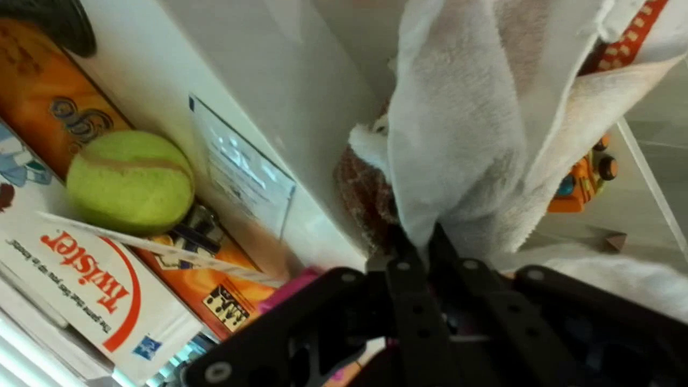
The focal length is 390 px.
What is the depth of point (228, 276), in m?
0.285
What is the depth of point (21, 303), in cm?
21.6
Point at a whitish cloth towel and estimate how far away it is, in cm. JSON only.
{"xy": [497, 117], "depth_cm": 12.2}
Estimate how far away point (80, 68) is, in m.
0.251
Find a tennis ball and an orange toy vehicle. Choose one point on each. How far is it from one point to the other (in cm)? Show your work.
Tennis ball: pixel (130, 178), depth: about 20.0 cm
Orange toy vehicle: pixel (593, 171), depth: about 47.4 cm
Offset across the image: about 40.6 cm
Depth offset = 47.4 - 20.0 = 27.4 cm
Straight-line distance = sqrt(offset across the image^2 + depth offset^2) = sqrt(40.6^2 + 27.4^2) = 49.0 cm
